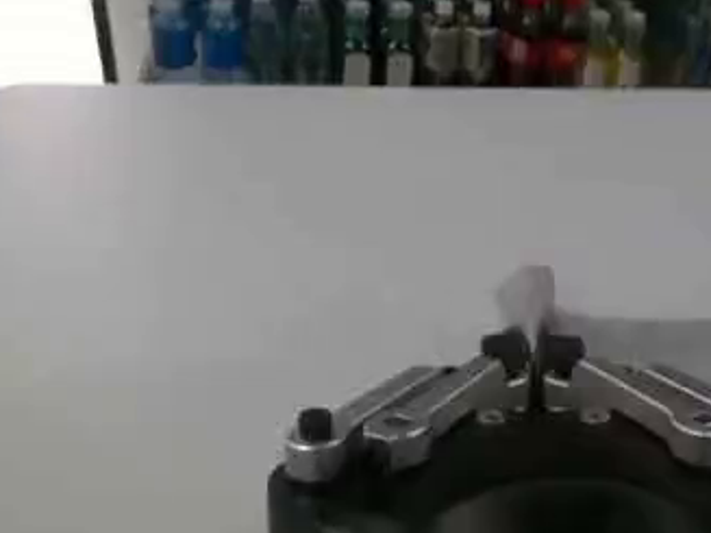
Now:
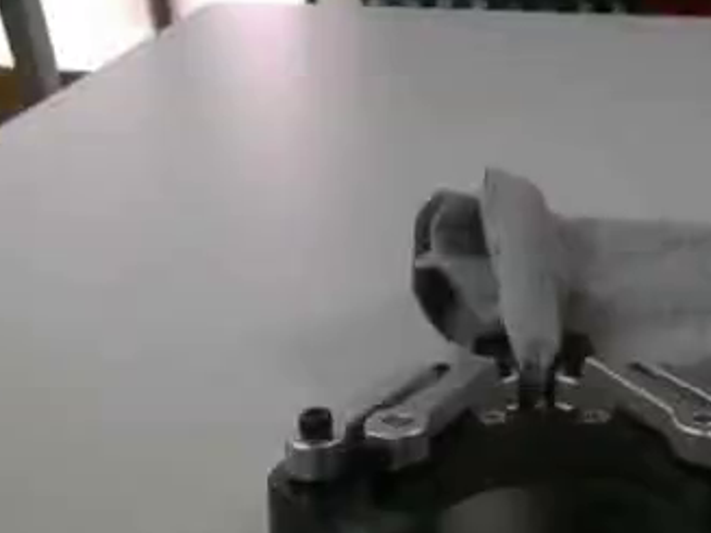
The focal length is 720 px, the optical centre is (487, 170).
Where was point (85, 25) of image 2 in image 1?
out of view
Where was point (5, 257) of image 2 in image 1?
out of view
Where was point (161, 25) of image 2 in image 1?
out of view
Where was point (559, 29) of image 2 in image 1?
[536, 125]
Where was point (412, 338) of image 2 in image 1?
out of view
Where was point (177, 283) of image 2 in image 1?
out of view
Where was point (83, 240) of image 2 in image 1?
out of view
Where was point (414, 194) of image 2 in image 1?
out of view
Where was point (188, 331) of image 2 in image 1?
out of view
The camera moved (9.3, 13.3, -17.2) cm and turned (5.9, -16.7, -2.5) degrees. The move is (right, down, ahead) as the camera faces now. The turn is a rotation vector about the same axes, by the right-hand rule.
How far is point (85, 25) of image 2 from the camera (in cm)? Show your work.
In image 1: out of view, so can't triangulate
Depth ≈ 208.0 cm
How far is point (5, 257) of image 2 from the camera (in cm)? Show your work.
In image 1: out of view, so can't triangulate
Depth ≈ 27.5 cm
